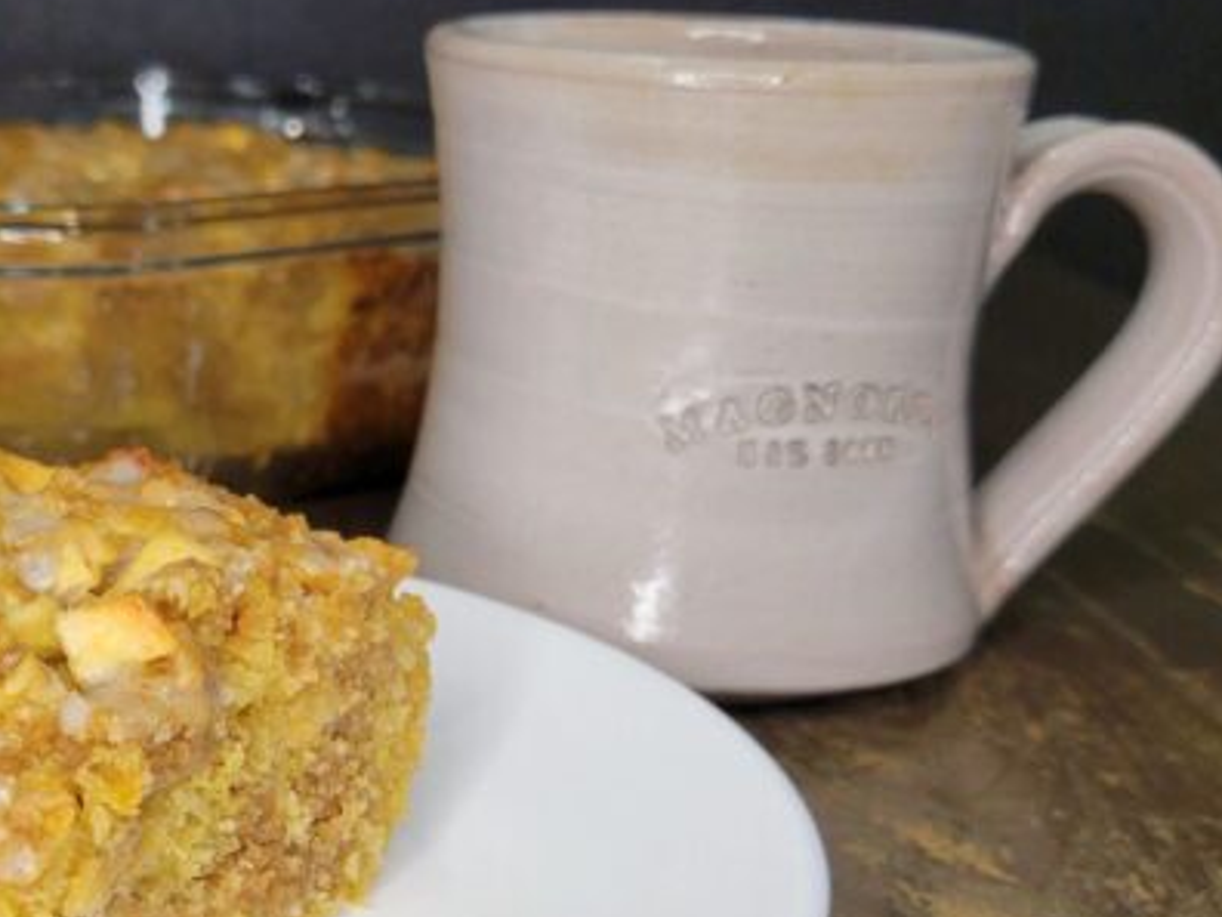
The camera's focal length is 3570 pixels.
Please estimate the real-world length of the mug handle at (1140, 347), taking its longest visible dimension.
About 77 mm
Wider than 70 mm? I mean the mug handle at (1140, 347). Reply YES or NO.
NO
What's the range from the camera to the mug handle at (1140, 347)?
About 544 mm
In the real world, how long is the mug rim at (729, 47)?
About 89 mm
